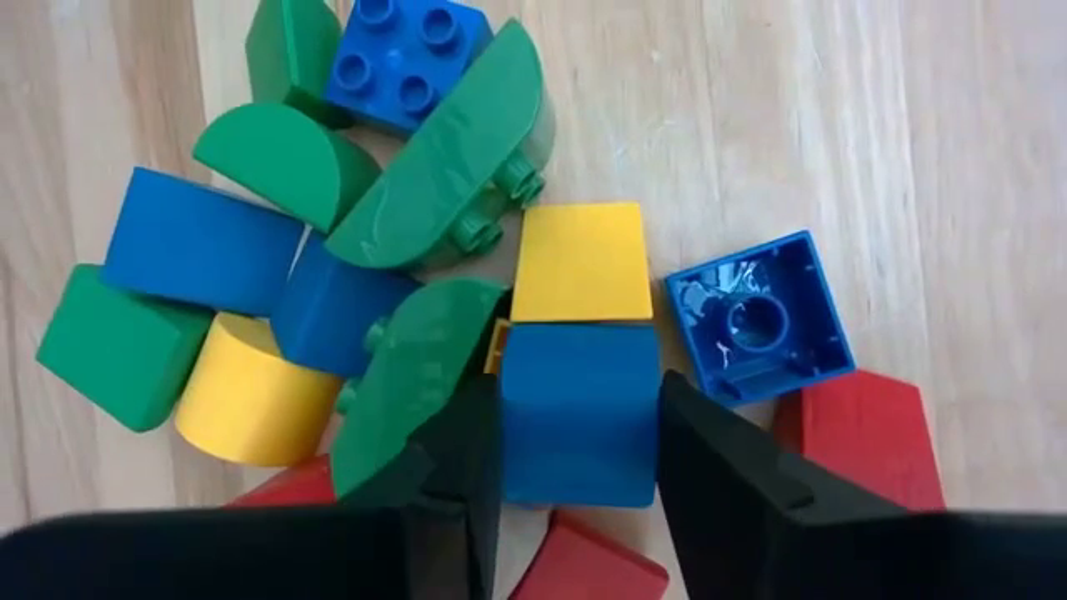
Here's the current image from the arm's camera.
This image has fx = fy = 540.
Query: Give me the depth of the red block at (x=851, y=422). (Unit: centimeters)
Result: 12 centimeters.
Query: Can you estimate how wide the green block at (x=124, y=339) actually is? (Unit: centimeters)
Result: 4 centimeters.
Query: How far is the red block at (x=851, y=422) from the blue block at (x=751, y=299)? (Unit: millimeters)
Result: 35 millimeters.
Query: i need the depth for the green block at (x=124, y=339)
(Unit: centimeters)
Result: 14 centimeters.
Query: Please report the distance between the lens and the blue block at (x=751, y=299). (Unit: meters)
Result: 0.12 meters.
